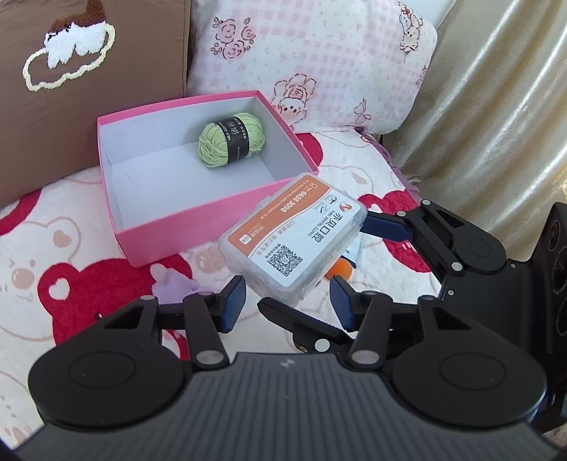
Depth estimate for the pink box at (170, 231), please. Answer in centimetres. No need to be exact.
29
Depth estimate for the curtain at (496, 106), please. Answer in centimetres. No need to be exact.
56
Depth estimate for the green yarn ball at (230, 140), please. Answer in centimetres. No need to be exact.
41
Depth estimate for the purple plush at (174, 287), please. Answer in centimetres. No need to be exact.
30
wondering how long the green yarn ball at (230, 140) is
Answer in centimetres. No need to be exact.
12
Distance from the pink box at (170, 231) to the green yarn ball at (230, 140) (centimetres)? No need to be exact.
19
